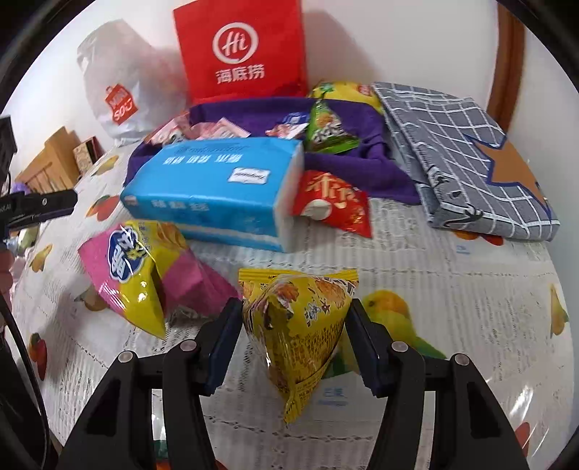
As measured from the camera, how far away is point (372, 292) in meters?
0.151

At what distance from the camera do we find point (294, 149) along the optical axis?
16.5 centimetres

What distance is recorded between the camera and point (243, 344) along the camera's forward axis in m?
0.131

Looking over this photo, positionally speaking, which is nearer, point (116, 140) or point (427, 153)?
point (427, 153)

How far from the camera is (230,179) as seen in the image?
0.468 ft

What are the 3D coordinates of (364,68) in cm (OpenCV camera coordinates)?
(15.2, -38.4, 35.0)

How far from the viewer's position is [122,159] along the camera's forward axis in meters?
0.330

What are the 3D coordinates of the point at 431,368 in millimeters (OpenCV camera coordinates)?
(52, 46, 63)

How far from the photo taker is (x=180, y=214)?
0.507ft

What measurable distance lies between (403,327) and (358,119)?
303 millimetres

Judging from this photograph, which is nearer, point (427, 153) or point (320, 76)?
point (427, 153)

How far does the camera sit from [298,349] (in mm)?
83

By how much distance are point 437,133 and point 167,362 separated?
386mm

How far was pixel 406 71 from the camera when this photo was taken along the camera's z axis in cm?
32.9

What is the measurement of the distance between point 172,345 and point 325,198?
0.158 metres

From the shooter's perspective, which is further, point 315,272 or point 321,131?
point 321,131

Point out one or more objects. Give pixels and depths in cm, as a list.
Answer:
- blue tissue pack (217, 188): 14.0 cm
- pink-and-yellow chip bag (134, 268): 10.3 cm
- yellow snack packet (300, 325): 8.3 cm

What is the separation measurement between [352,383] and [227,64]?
471 mm
